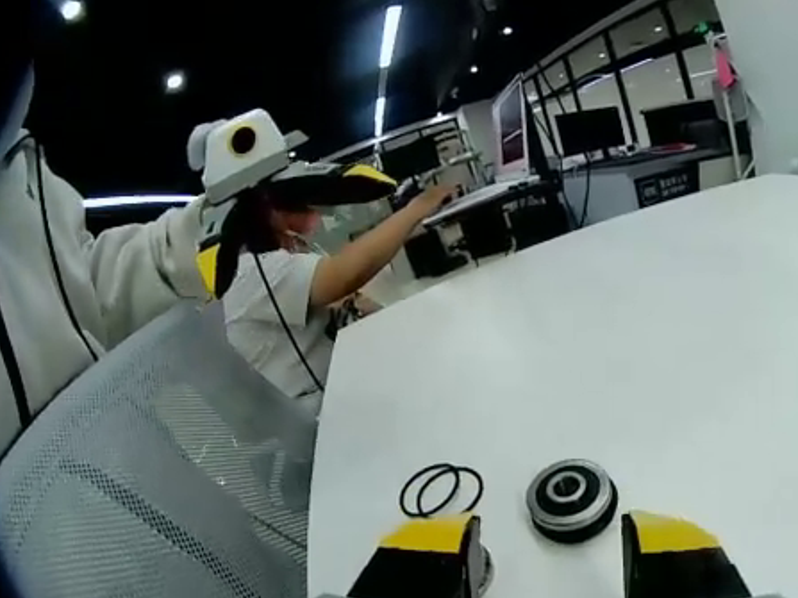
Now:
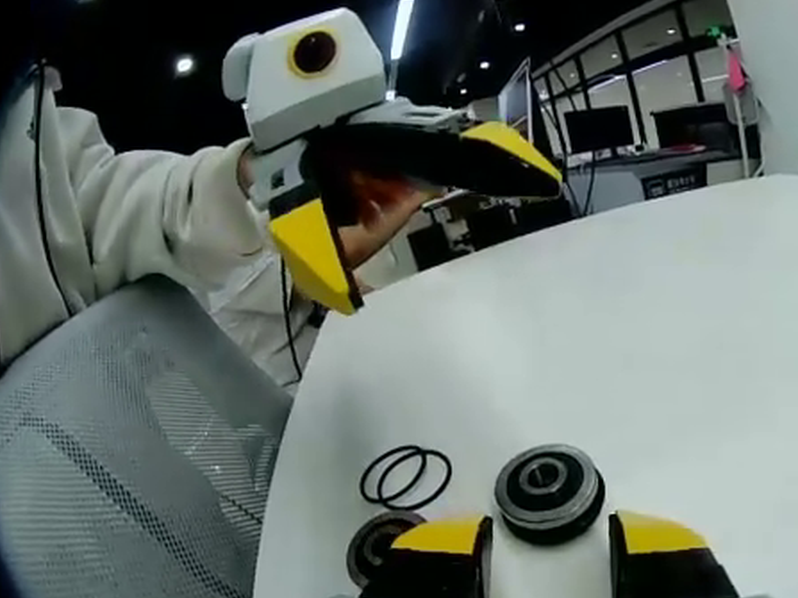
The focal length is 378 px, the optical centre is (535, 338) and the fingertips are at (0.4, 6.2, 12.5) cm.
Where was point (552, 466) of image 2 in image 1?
[573, 478]
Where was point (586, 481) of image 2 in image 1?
[602, 490]
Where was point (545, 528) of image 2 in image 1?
[569, 529]
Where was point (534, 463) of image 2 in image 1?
[558, 476]
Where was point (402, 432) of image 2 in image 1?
[431, 451]
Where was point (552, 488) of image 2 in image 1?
[574, 496]
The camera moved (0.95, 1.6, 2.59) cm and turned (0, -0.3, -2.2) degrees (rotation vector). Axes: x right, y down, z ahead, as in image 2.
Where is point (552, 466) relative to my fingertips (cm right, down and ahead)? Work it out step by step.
Same point in image 1: (573, 478)
Lens distortion: small
Corrected for the turn = (573, 478) rotated by (0, 0.3, 2.2) degrees = (570, 479)
Shift in x = 570 - 552 = 18 px
Pixels from centre = 570 - 535 = 35 px
Depth = (focal length * move right - pixels from centre * move ahead) / shift = (378 * 0.95 - 35 * 2.59) / 18 = (359.1 - 90.65) / 18 = 268.45 / 18 = 14.9 cm
Right of the camera: about 0.7 cm
Down from the camera: about 5.3 cm
From the fingertips = (right, down, depth) - fingertips = (0.7, 5.3, 14.9) - (0.4, 6.2, 12.5) = (0.3, -0.9, 2.4) cm
Would closing now pinch that exact spot? no
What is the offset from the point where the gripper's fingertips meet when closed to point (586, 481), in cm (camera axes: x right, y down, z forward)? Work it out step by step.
Same point in image 1: (602, 490)
Lens distortion: too large to triangulate
Depth by eye: about 13.3 cm
Right of the camera: about 1.9 cm
Down from the camera: about 5.3 cm
From the fingertips = (right, down, depth) - fingertips = (1.9, 5.3, 13.3) - (0.4, 6.2, 12.5) = (1.5, -0.9, 0.8) cm
Would closing now pinch that exact spot? maybe
